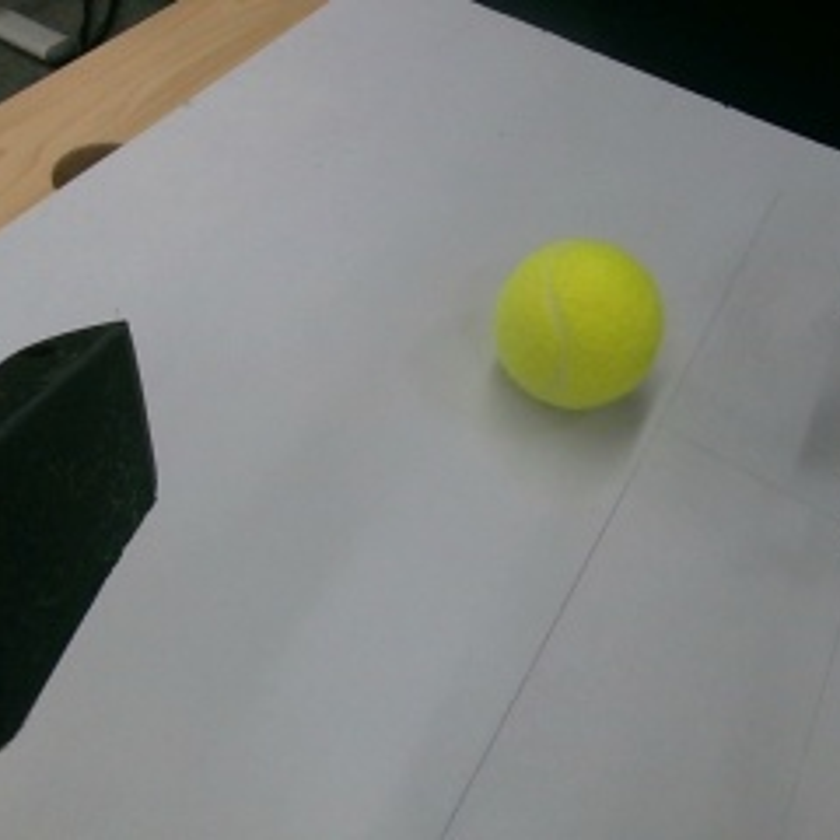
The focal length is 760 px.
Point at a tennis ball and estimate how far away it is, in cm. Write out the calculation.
Position in the image: (582, 316)
Endpoints: (495, 323), (663, 323)
Apparent size = 663 - 495 = 168 px
Physical size ≈ 6.4 cm
Distance = focal length × physical size / apparent size = 760 × 6.4 / 168 = 29.0 cm
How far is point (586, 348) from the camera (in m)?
0.277
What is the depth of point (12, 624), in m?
0.068
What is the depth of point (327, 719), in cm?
24.3
